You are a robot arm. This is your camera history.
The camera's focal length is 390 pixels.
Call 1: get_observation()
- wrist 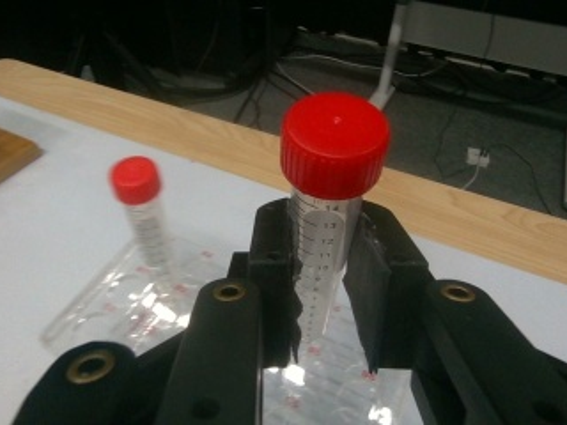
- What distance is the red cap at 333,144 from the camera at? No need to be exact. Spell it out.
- six centimetres
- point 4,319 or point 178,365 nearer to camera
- point 178,365
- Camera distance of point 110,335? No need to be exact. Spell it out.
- eighteen centimetres
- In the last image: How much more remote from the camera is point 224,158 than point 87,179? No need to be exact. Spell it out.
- six centimetres
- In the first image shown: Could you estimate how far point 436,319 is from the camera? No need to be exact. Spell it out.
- six centimetres
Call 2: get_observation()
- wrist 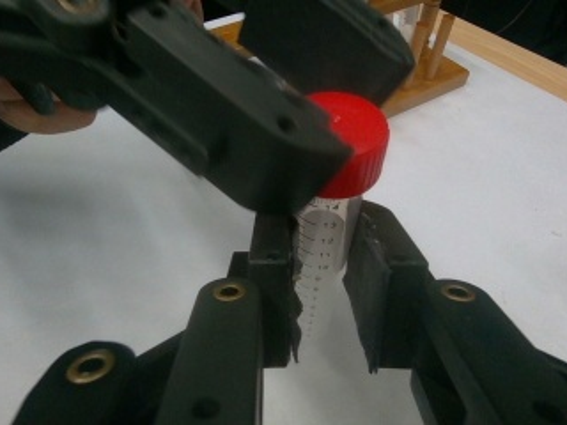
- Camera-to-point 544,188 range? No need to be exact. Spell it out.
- twenty-eight centimetres
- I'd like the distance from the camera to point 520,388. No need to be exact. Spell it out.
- five centimetres
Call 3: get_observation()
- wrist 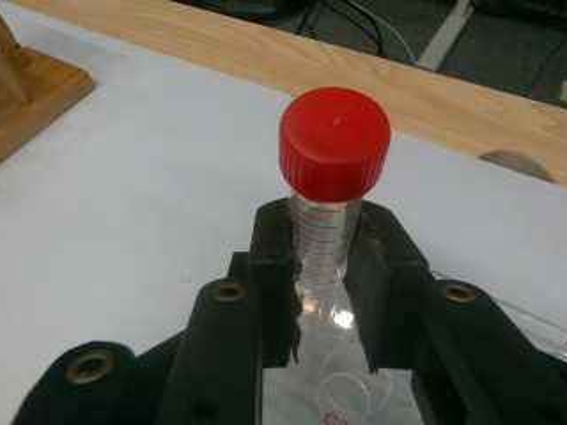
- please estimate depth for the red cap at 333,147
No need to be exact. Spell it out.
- six centimetres
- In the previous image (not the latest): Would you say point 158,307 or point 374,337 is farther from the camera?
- point 158,307
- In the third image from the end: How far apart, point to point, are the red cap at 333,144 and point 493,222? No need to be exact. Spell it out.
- thirty-four centimetres
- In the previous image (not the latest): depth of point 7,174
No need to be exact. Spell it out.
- twenty-nine centimetres
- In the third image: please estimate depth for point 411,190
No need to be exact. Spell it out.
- twenty-two centimetres
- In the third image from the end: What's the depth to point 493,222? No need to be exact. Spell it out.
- thirty-five centimetres
